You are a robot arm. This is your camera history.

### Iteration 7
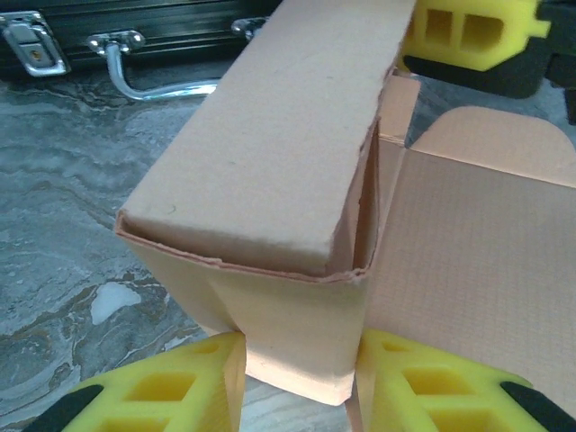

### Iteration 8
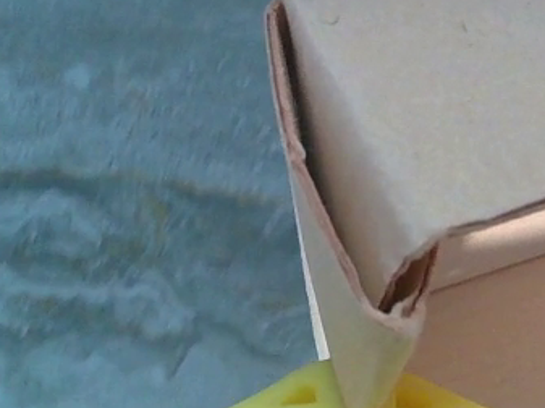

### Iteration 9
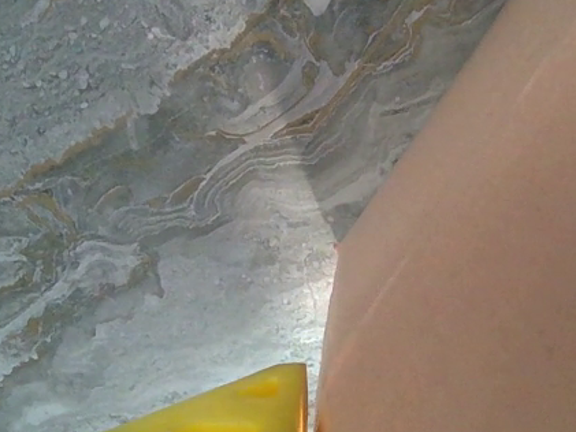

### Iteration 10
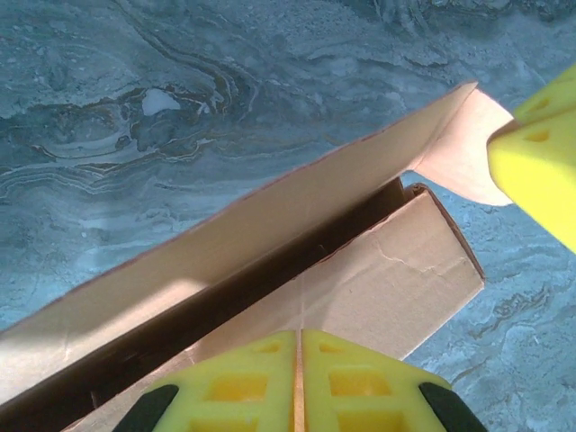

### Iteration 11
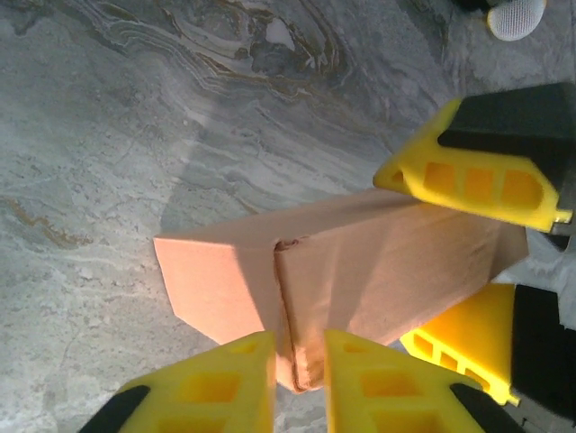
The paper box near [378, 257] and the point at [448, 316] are 64 mm apart.
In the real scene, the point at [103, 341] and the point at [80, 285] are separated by 27 mm, point to point.
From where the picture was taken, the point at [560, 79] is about 523 mm away.
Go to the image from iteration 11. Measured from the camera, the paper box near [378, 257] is 113 mm away.
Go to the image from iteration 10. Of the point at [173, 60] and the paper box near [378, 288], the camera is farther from the point at [173, 60].
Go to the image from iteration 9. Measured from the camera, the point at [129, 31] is 200 mm away.
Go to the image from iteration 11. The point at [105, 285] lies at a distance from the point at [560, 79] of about 652 mm.
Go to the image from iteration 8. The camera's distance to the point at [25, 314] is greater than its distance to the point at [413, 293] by 177 mm.
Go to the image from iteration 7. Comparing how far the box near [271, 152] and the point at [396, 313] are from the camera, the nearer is the box near [271, 152].
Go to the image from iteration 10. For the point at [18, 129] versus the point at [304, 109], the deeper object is the point at [304, 109].
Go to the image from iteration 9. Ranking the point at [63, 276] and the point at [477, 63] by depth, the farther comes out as the point at [63, 276].
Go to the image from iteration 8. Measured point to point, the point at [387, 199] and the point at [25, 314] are 209 mm apart.
